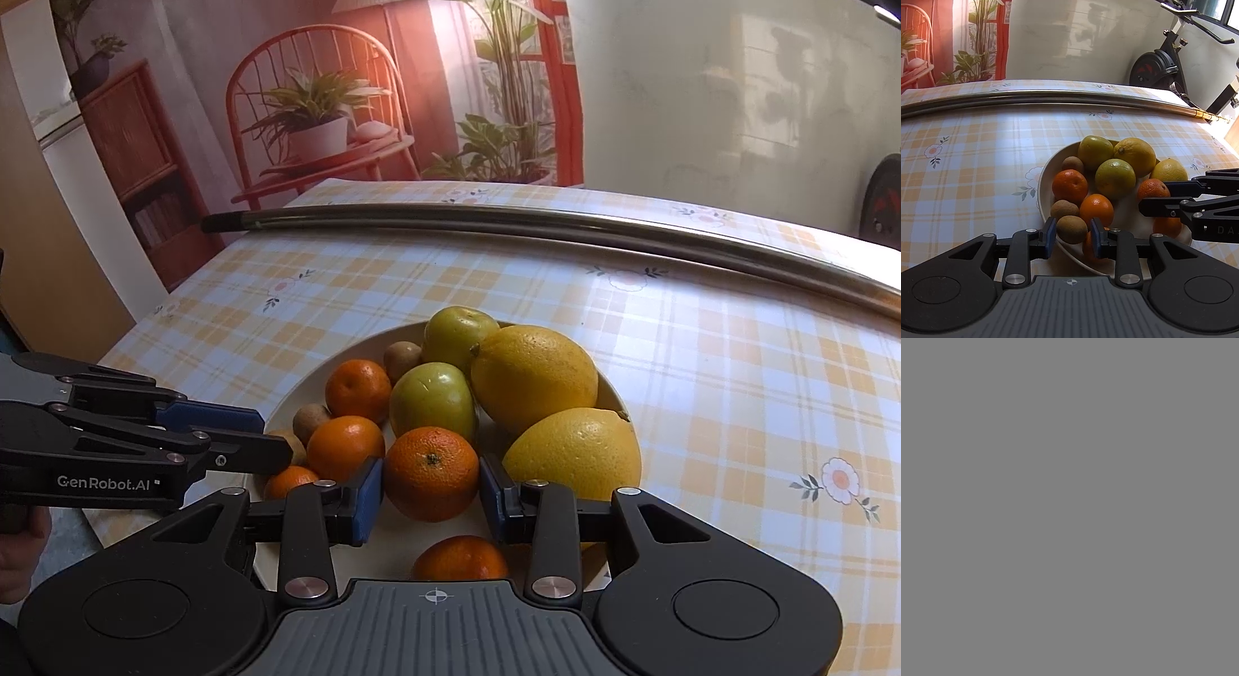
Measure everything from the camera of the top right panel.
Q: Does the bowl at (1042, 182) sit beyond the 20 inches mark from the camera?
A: no
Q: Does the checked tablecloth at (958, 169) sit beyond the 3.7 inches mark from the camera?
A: yes
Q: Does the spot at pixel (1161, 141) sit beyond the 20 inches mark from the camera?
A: no
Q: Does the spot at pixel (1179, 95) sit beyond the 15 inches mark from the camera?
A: yes
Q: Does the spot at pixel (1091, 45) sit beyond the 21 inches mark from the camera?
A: yes
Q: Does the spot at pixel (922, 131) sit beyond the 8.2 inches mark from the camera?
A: yes
